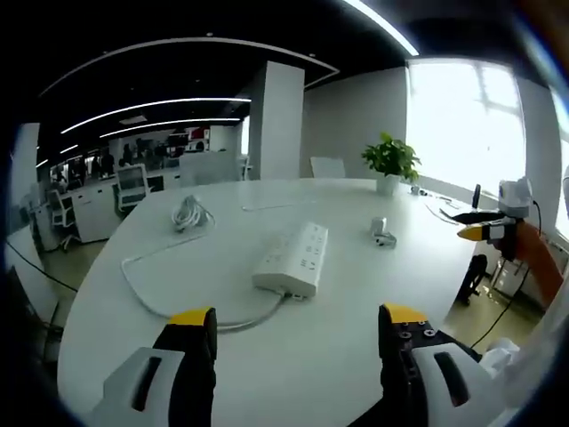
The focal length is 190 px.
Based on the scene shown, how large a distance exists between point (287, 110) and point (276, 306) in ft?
10.336

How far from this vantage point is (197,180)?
1.193 metres

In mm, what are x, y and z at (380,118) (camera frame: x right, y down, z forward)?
(1279, -1535, 2272)

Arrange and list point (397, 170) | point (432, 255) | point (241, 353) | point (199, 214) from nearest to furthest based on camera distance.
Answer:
point (241, 353), point (432, 255), point (199, 214), point (397, 170)

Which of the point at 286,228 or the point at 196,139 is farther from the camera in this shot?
the point at 196,139

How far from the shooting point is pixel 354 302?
23.7 cm

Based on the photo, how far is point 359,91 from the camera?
2433mm

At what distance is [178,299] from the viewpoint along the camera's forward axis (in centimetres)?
21.1

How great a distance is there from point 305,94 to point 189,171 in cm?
366.4

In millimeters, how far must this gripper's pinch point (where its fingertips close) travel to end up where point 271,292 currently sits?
140

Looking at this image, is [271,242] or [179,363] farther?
[271,242]

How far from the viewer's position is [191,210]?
448 millimetres

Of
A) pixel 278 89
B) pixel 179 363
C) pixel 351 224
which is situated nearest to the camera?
pixel 179 363

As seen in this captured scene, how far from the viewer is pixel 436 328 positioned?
0.168 meters

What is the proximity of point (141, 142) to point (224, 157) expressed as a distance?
13.738ft

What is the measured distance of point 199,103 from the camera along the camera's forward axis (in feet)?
12.151

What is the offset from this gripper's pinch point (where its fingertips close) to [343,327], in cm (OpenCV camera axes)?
(6.2, 7.5, 7.1)

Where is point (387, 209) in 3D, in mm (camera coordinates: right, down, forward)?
(379, -53, 697)

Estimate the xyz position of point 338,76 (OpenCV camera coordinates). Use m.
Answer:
(0.834, -2.737, 2.666)

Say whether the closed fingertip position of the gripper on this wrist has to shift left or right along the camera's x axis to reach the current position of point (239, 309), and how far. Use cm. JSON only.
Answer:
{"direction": "left", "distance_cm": 6.6}

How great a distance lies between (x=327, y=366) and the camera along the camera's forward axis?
145mm

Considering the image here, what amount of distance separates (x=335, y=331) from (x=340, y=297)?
6.2 cm

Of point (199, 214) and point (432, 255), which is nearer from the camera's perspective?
point (432, 255)

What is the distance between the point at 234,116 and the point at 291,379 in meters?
5.582

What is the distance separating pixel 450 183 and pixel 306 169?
104.54 inches

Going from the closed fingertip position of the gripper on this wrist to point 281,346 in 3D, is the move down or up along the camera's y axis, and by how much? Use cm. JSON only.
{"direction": "down", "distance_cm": 8.1}

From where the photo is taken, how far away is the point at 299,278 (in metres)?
0.240
